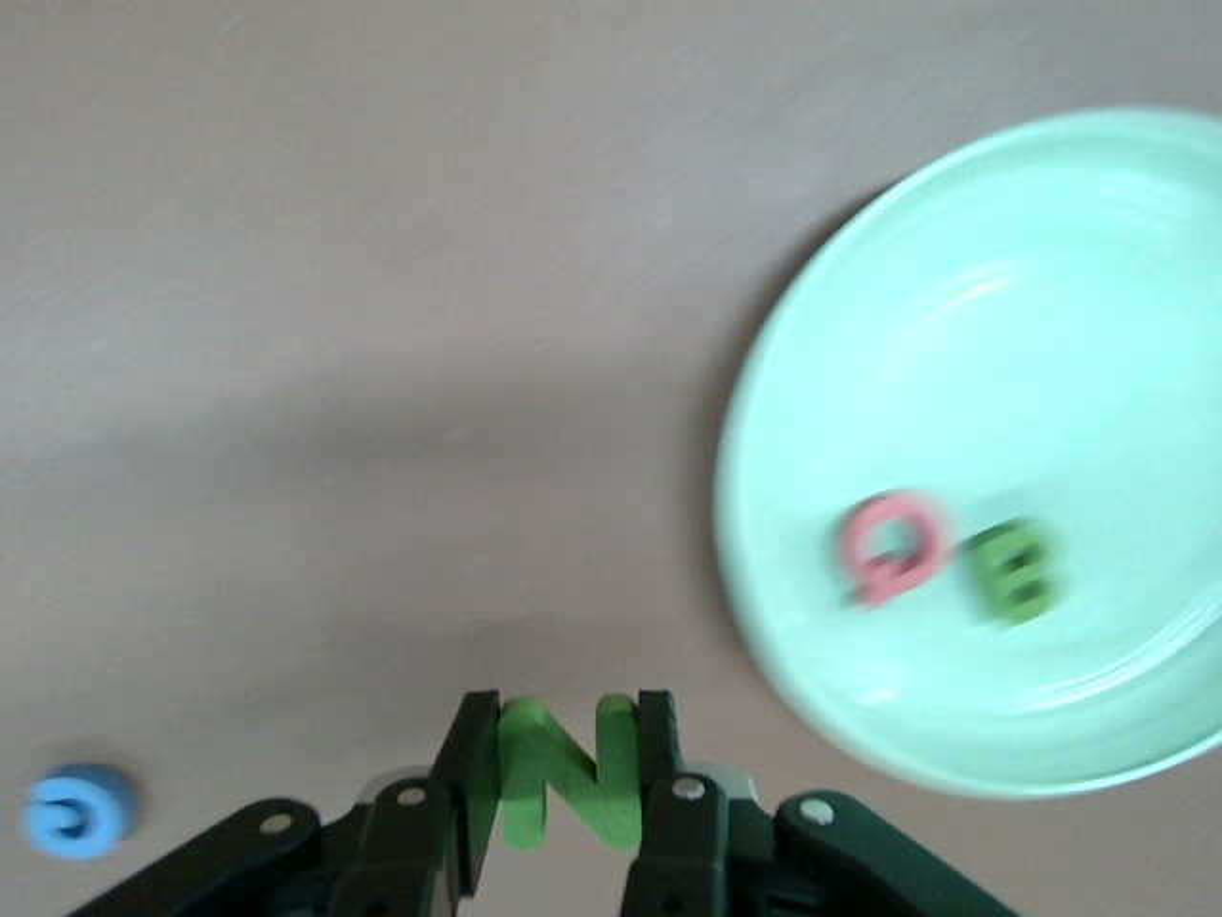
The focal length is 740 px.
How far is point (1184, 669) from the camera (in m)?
0.237
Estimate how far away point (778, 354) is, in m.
0.209
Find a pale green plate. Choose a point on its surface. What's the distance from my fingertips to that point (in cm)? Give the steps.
Where the fingertips would meet: pixel (566, 730), depth ≈ 16.4 cm
Pale green plate: pixel (995, 348), depth ≈ 22.4 cm
Ahead = object depth − fingertip depth = 22.4 − 16.4 = 6.0 cm
Right of the fingertips ≈ 12.7 cm
Down from the fingertips ≈ -9.4 cm
Distance = √(ahead² + right² + down²) = √(6.0² + 12.7² + (-9.4)²) = 16.9 cm
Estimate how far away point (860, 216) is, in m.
0.195
